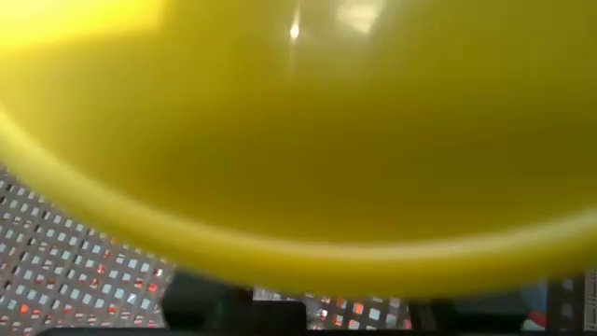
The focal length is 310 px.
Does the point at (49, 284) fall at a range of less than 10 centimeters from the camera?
No

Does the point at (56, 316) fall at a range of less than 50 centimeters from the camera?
Yes

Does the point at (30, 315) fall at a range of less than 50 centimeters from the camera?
Yes

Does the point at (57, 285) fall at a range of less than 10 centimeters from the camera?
No

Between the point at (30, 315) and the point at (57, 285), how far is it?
Approximately 2.5 centimeters

